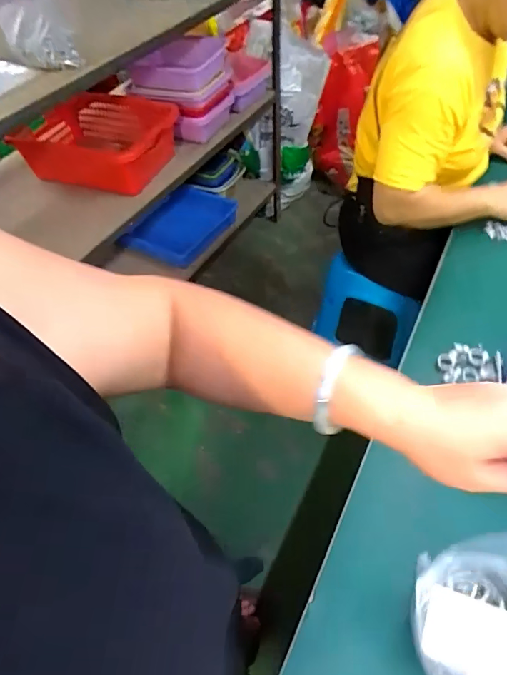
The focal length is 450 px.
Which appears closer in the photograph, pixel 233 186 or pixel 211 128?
pixel 211 128

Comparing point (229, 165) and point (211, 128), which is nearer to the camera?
point (211, 128)

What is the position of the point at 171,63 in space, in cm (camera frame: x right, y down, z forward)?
(-23.0, -77.3, 126.3)

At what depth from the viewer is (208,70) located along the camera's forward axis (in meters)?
1.26

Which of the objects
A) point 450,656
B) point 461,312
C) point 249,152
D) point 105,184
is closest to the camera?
point 450,656

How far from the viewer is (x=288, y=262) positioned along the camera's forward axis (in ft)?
7.15

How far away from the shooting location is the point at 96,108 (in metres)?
1.33

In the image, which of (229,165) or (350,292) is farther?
(229,165)

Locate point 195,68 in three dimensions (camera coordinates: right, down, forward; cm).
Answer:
(-16.1, -74.6, 124.1)

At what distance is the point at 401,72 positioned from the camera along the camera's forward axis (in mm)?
785

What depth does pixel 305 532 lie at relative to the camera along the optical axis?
3.988ft

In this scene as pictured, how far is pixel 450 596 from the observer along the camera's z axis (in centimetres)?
42.0

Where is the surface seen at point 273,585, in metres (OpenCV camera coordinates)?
(0.052, 0.629, 1.123)

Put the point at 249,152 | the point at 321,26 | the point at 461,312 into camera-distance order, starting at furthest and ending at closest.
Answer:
the point at 321,26, the point at 249,152, the point at 461,312

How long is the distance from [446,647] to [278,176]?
5.922ft

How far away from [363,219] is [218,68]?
0.65m

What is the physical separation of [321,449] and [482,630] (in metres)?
0.93

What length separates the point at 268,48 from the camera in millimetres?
1516

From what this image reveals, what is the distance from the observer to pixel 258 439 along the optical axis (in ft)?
4.50

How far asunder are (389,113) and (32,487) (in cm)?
87.6

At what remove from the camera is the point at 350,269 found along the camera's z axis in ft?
3.94

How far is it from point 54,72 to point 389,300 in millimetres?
940

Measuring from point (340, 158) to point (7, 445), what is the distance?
6.984 ft
